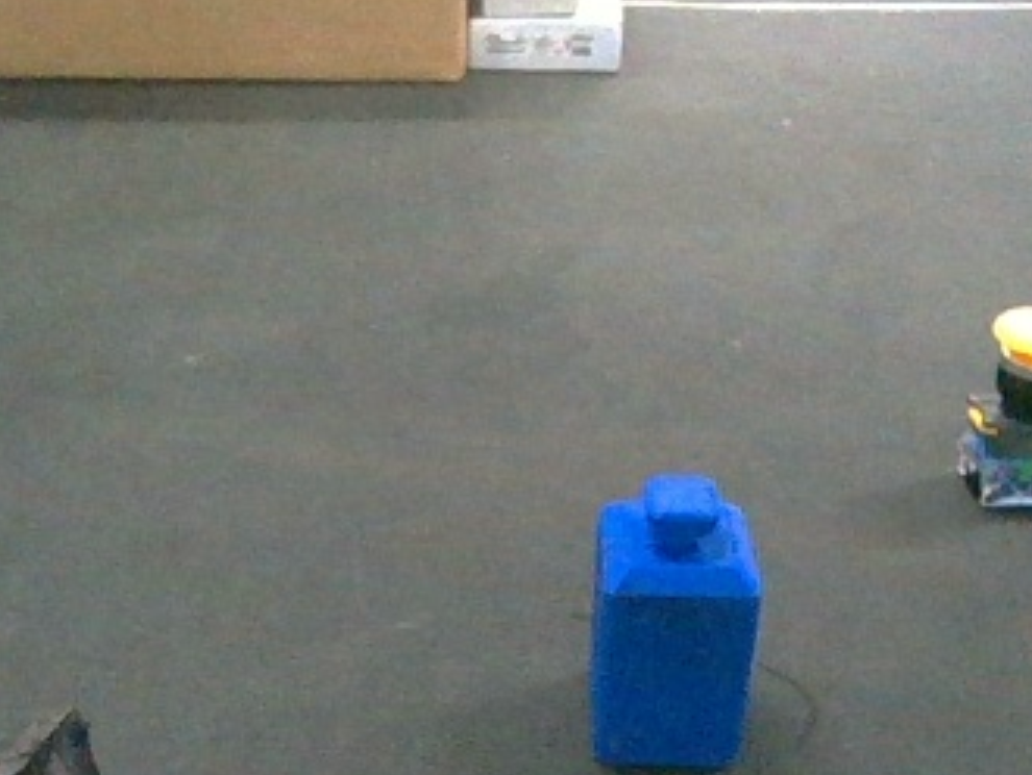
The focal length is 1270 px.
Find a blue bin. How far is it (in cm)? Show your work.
Position in the image: (677, 589)
Edges: (596, 619), (759, 624)
Apparent size = sqrt((759 - 596)**2 + (624 - 619)**2) = 163 px
Actual size ~ 4.7 cm
Depth = focal length * actual size / apparent size = 1270 * 4.7 / 163 = 36.6 cm
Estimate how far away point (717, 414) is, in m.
0.597
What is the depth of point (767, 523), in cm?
51.5
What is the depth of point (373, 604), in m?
0.474
